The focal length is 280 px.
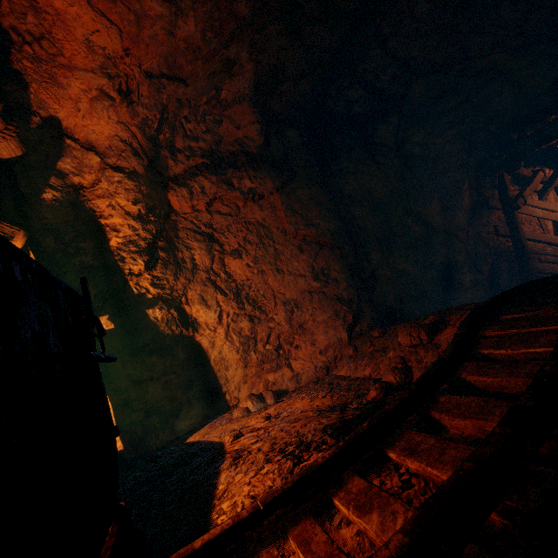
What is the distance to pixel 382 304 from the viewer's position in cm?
460

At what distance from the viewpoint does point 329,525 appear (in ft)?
4.31

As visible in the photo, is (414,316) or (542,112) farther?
(542,112)

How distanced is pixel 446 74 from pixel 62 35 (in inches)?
227

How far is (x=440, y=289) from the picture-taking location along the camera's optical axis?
607 centimetres

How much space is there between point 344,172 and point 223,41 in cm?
313

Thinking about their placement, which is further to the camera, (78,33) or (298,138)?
(298,138)

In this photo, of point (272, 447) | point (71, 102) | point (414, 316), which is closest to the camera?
point (272, 447)

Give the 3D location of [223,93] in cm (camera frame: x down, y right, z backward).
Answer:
(-282, -84, -425)

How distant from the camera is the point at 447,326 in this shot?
107 inches

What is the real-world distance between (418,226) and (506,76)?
10.0ft

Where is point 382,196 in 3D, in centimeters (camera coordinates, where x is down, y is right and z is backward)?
(-169, 212, -571)

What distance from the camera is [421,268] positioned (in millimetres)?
5895

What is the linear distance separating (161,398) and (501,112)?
27.9 feet

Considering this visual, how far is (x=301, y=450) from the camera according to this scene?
1927mm

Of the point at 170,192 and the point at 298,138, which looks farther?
the point at 298,138

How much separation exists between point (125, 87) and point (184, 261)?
221 centimetres

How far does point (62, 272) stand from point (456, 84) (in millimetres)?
7311

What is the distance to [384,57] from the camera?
4.75m

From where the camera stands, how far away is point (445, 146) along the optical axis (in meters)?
6.45

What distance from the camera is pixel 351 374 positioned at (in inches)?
142

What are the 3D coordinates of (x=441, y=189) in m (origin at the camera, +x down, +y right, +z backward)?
(-2.08, 3.79, -6.50)

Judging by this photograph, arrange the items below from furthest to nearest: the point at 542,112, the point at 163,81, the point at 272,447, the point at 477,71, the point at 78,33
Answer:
the point at 542,112 > the point at 477,71 > the point at 163,81 > the point at 78,33 > the point at 272,447
